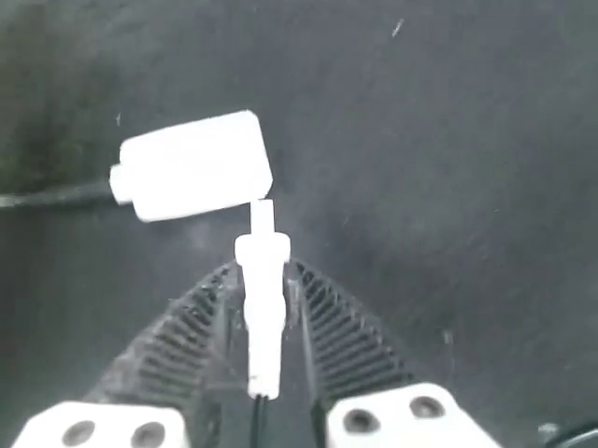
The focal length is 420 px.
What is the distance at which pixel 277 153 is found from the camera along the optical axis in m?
0.16

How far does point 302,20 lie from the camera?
0.16 metres

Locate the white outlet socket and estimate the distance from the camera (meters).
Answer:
(193, 169), 0.146 meters

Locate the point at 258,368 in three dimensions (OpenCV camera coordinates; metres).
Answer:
(-0.010, 0.042, 0.118)

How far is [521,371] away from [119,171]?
0.609 feet

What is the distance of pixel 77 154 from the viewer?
6.35 inches

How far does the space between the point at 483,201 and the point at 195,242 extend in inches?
4.59

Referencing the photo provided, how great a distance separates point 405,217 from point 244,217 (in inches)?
2.54

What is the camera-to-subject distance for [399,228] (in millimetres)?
172

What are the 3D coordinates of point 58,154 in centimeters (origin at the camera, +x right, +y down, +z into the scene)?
(-8.9, -2.4, 16.1)

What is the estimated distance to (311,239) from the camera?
0.17m

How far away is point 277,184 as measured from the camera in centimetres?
16.7

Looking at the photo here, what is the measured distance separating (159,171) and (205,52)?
48 millimetres

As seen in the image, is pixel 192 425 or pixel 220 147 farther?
pixel 220 147

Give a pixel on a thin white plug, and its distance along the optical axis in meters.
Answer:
(262, 313), 0.119 meters

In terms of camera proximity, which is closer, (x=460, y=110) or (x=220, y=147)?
(x=220, y=147)

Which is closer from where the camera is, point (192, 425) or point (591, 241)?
point (192, 425)

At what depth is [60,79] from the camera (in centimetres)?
15.6

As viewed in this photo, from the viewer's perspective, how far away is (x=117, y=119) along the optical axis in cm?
15.9
